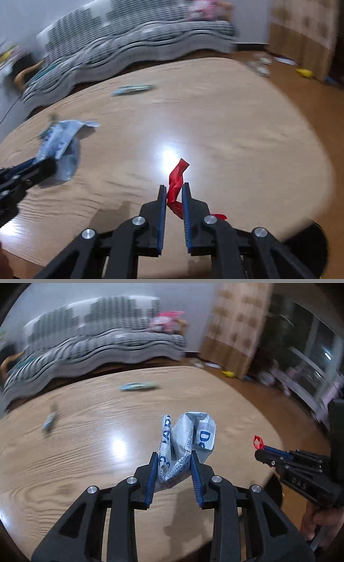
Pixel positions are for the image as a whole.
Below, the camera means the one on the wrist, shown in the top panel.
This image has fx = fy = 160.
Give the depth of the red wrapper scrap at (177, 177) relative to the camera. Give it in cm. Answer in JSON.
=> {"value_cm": 12.3}
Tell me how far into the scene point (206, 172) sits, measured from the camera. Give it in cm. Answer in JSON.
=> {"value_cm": 20.8}
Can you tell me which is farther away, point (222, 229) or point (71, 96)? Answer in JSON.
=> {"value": "point (71, 96)"}
